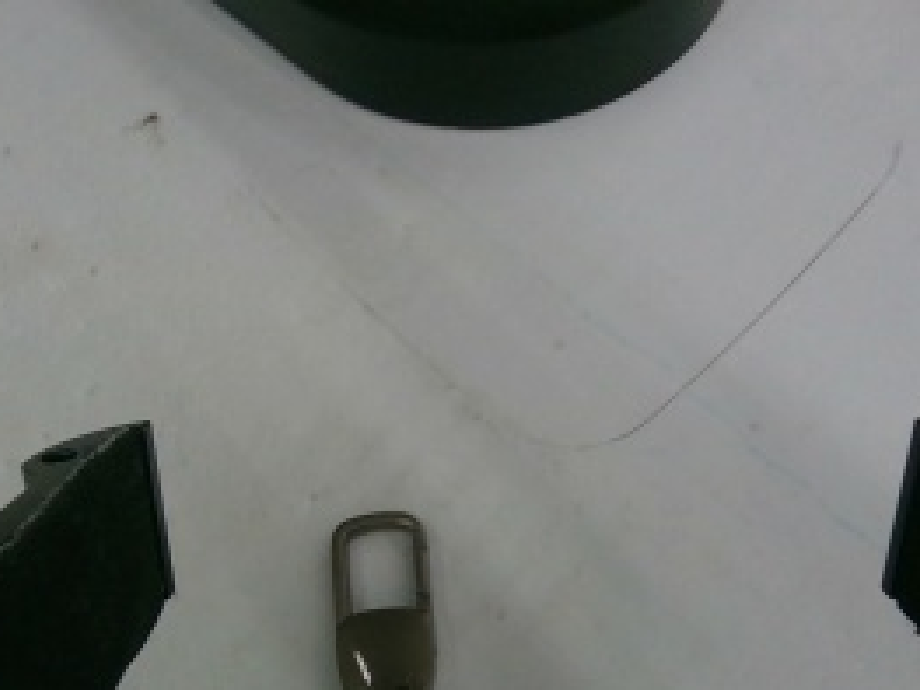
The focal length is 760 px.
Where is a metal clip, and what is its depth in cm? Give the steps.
Location: (386, 639)
Endpoints: (338, 615), (429, 610)
Size in pixels = √((429 - 338)² + (615 - 610)²) = 91 px
Physical size ≈ 2.0 cm
Distance from the camera = focal length × physical size / size in pixels = 760 × 2.0 / 91 = 16.7 cm
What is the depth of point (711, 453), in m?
0.175
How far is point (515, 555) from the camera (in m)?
0.170
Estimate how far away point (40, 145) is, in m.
0.223
